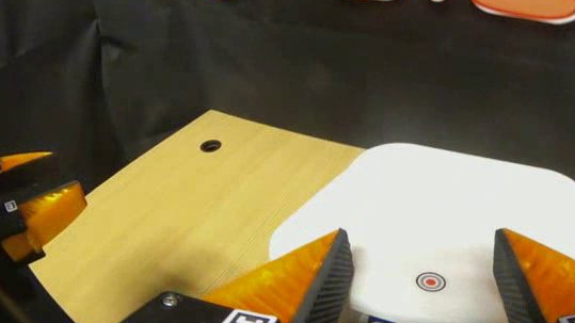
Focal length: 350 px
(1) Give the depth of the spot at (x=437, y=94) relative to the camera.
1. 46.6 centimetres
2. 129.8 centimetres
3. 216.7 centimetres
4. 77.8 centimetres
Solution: 1
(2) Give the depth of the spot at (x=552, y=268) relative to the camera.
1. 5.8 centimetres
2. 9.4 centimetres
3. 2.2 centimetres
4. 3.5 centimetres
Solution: 2
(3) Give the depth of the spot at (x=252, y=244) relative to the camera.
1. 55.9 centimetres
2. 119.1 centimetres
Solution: 1
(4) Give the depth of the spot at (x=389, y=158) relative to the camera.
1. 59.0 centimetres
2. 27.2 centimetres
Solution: 2
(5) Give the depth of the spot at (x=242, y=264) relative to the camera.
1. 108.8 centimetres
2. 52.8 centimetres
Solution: 2
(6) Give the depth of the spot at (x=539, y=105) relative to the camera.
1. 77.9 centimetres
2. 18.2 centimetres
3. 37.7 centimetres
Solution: 3
